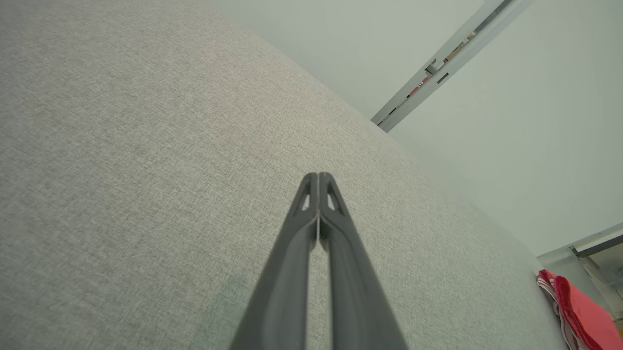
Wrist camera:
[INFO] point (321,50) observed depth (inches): 25.9
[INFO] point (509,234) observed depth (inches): 21.3
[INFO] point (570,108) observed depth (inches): 24.9
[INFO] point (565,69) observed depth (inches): 23.0
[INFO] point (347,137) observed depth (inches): 13.0
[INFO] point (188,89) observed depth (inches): 8.6
